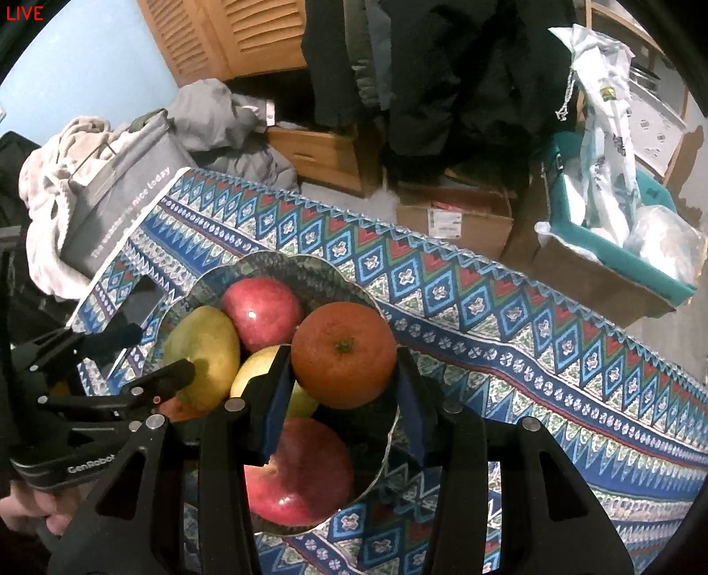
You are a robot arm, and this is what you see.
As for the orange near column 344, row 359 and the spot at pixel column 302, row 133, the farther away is the spot at pixel column 302, row 133.
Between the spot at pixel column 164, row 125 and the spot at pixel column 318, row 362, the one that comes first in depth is the spot at pixel column 318, row 362.
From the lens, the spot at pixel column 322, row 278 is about 23.0 cm away.
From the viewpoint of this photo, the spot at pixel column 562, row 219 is 27.8 cm away.
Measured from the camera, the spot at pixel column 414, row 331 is 22.7 cm away.
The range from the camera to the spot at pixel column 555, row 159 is 31.0 cm.
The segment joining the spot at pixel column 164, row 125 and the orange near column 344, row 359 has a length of 54.8 cm.
